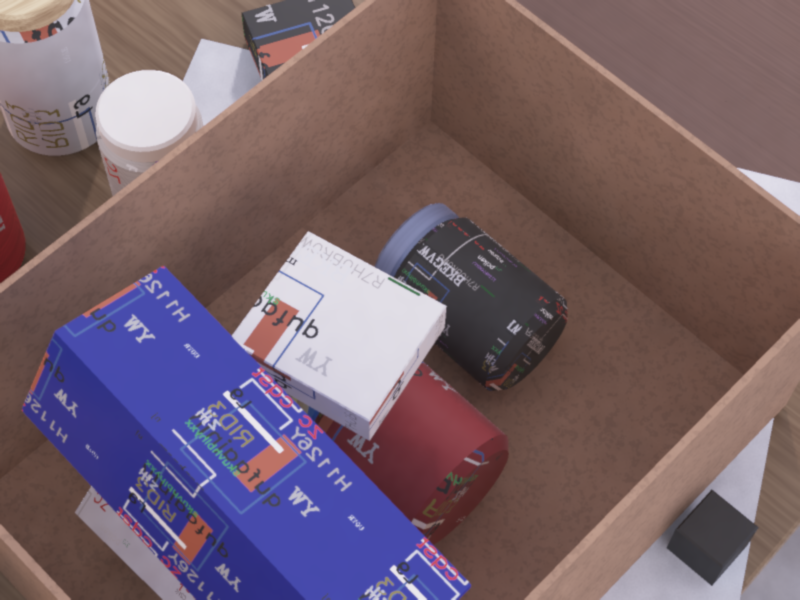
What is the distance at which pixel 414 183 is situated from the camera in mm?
1000

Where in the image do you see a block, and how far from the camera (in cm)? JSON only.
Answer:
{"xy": [711, 537], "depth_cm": 85.4}

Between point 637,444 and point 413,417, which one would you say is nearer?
point 413,417

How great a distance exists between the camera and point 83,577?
87.0 centimetres

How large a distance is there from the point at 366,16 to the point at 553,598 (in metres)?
0.341

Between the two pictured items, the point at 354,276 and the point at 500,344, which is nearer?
the point at 354,276

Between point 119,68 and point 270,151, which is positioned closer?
point 270,151

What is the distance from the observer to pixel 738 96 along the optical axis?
4.451 ft

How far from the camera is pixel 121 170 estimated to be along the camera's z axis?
0.909m

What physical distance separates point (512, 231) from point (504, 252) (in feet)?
0.260

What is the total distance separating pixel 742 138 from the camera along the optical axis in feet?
4.572

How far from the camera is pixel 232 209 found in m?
0.895

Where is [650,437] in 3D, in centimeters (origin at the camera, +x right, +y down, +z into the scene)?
(14.9, 8.2, 91.6)

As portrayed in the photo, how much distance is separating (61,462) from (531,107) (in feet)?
1.142

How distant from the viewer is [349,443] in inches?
32.81

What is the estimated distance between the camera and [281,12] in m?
1.034

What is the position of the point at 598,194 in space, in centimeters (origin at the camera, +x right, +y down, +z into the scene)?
(11.9, -6.3, 92.4)

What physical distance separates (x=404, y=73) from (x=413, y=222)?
10.3 centimetres
